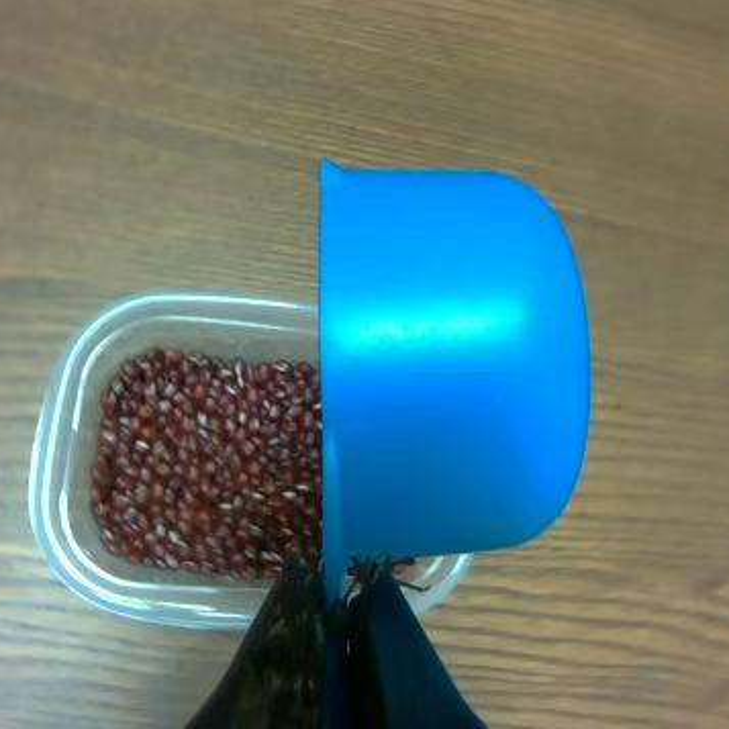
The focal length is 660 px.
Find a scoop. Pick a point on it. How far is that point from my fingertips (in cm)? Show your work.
Where the fingertips would meet: pixel (352, 601), depth ~ 9.5 cm
Scoop: pixel (452, 303), depth ~ 10.8 cm
Forward = object depth - fingertip depth = 10.8 - 9.5 = 1.3 cm
Right of the fingertips ~ 1.6 cm
Down from the fingertips ~ -4.4 cm
Distance = sqrt(forward**2 + right**2 + down**2) = sqrt(1.3**2 + 1.6**2 + (-4.4)**2) = 4.9 cm
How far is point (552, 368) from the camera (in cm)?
10.9
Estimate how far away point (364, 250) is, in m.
0.11
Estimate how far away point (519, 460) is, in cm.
11.1
